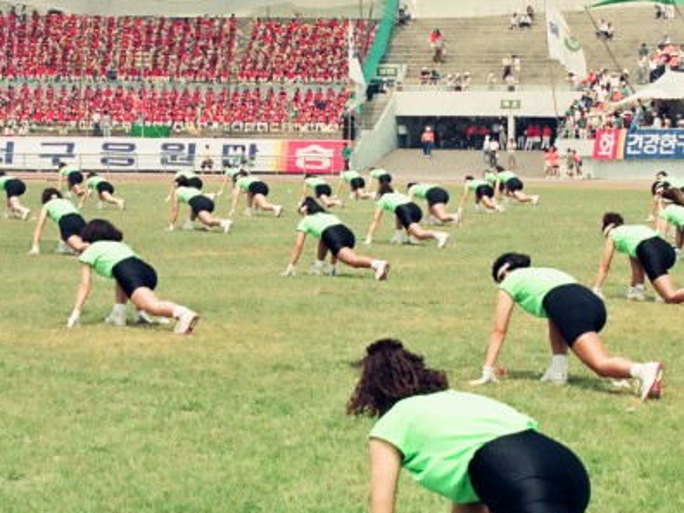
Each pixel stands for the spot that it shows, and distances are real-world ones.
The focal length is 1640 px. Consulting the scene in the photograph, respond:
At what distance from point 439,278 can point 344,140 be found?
139 ft

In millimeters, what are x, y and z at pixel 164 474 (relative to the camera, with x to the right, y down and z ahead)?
(-1250, 1537, 11535)

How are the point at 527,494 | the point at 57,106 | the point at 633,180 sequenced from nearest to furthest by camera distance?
the point at 527,494 < the point at 633,180 < the point at 57,106

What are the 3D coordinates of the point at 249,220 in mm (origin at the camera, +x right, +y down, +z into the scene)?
(-2161, -847, 38256)

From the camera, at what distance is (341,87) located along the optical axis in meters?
74.3

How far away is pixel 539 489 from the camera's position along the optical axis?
7.40m

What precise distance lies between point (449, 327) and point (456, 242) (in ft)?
42.3

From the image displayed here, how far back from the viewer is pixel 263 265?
27555 mm

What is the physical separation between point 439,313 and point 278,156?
42558 mm

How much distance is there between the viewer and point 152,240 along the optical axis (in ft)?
105

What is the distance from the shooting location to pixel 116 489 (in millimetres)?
11053

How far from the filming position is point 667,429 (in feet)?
43.9

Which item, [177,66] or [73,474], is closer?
[73,474]

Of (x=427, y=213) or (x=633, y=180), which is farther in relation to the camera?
(x=633, y=180)

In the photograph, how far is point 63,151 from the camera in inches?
2495

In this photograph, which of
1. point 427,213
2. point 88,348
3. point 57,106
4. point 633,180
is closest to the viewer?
point 88,348

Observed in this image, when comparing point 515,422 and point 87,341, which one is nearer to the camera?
point 515,422

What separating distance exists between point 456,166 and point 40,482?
187ft

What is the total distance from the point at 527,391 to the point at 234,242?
692 inches

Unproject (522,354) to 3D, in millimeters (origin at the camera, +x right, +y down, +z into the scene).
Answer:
(1887, 1034, 17434)

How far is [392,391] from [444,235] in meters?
23.5

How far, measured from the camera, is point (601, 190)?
53.9 meters

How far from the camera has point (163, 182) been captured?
57256 millimetres
